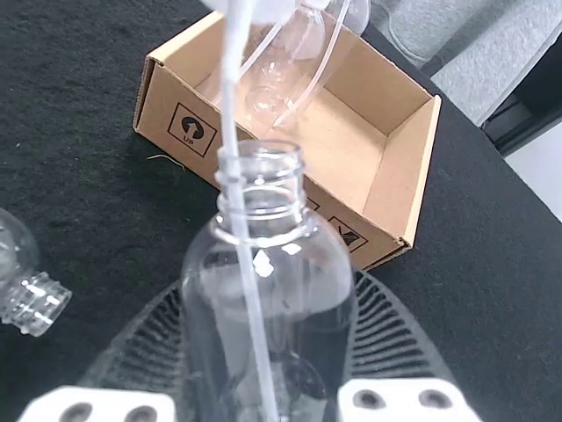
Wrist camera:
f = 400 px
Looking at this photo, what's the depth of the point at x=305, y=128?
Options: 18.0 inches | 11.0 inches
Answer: 11.0 inches
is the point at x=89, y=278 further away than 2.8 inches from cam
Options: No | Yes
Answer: Yes
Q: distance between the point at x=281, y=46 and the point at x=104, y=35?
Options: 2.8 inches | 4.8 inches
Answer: 4.8 inches
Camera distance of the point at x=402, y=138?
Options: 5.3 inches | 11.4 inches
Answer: 11.4 inches
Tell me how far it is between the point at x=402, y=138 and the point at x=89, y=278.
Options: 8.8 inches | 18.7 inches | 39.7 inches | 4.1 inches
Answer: 8.8 inches
